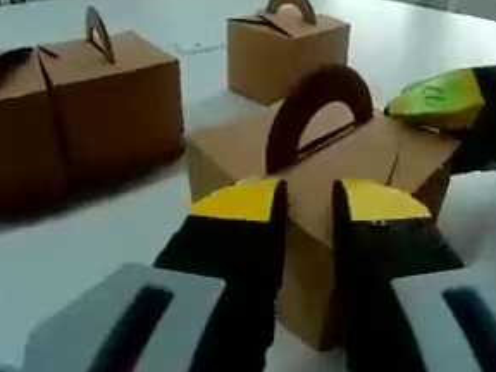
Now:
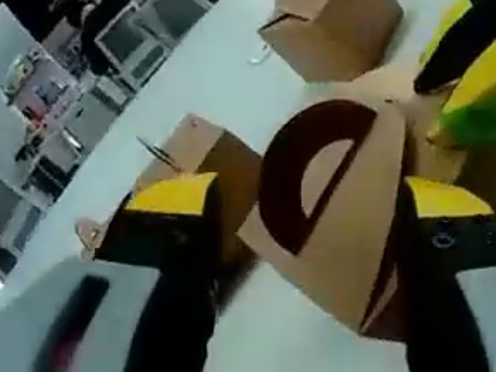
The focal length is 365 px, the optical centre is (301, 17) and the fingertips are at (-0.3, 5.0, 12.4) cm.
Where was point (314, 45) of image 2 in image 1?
[267, 63]
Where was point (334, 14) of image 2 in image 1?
[302, 51]
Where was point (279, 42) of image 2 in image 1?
[240, 41]
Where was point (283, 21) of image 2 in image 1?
[259, 26]
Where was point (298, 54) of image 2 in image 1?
[246, 63]
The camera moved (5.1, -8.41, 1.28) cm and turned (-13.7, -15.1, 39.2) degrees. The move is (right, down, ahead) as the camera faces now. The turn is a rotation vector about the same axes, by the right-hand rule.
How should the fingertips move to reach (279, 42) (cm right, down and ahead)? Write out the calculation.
Match in image 1: (240, 41)
Lens distortion: small
Corrected for the turn = (240, 41) rotated by (13.7, 15.1, -39.2) degrees = (330, -39)
Disparity in y = -39 - 42 = -81 px
Pixels from centre = -39 - 17 = -56 px
Depth = (focal length * move down - pixels from centre * move ahead) / disparity = (365 * (-8.41) - (-56) * 1.28) / (-81) = (-3069.65 - (-71.68)) / (-81) = -2997.97 / (-81) = 37.0 cm
Right of the camera = (x - centre x) * depth / focal length = (279 - 301) * 37.0 / 365 = -2.2 cm
Down from the camera = (y - centre y) * depth / focal length = (42 - 17) * 37.0 / 365 = 2.5 cm
From the fingertips = (right, down, depth) - fingertips = (-2.2, 2.5, 37.0) - (-0.3, 5.0, 12.4) = (-1.9, -2.5, 24.6) cm
Is that point where the fingertips would close? no
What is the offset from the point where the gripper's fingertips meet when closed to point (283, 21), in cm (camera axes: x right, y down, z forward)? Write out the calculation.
Match in image 1: (259, 26)
Lens distortion: small
Corrected for the turn = (259, 26) rotated by (13.7, 15.1, -39.2) degrees = (335, -63)
Disparity in y = -63 - 21 = -84 px
Pixels from centre = -63 - 17 = -80 px
Depth = (focal length * move down - pixels from centre * move ahead) / disparity = (365 * (-8.41) - (-80) * 1.28) / (-84) = (-3069.65 - (-102.4)) / (-84) = -2967.25 / (-84) = 35.3 cm
Right of the camera = (x - centre x) * depth / focal length = (283 - 301) * 35.3 / 365 = -1.7 cm
Down from the camera = (y - centre y) * depth / focal length = (21 - 17) * 35.3 / 365 = 0.4 cm
From the fingertips = (right, down, depth) - fingertips = (-1.7, 0.4, 35.3) - (-0.3, 5.0, 12.4) = (-1.4, -4.6, 22.9) cm
Is that point where the fingertips would close? no
